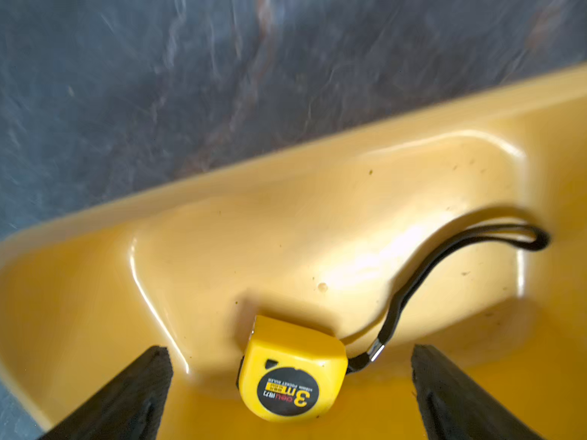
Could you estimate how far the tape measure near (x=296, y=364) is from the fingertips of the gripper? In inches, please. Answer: 2.0
